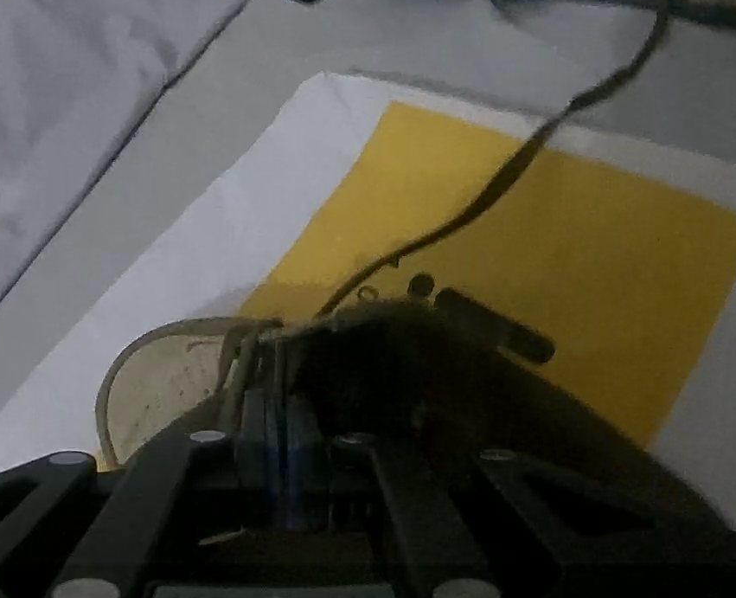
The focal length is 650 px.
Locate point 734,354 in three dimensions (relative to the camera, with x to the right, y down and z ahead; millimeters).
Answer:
(121, 20, 188)

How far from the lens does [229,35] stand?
542mm

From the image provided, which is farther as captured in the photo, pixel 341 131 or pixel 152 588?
pixel 341 131

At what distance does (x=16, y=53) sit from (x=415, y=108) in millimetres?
520

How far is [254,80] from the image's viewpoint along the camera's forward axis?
465 millimetres

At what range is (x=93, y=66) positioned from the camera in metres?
0.60

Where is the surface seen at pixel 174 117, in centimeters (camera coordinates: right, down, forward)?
(-15.3, -14.5, 48.8)

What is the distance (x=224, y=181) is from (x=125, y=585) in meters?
0.31

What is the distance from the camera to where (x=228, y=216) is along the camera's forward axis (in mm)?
339

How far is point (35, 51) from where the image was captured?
1.959 feet

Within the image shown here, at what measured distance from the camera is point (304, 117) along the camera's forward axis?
14.07 inches

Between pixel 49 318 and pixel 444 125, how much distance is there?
0.28 metres

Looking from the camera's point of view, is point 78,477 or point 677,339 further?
point 677,339

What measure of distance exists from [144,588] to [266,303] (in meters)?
0.24

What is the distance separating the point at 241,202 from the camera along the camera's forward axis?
1.119 feet

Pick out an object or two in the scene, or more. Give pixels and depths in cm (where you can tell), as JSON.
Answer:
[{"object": "dark lace", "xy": [526, 153]}, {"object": "shoe", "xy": [169, 387], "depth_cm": 23.9}]

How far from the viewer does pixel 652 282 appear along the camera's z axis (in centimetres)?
21.6

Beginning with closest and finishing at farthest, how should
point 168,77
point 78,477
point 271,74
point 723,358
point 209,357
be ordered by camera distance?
point 78,477 → point 723,358 → point 209,357 → point 271,74 → point 168,77
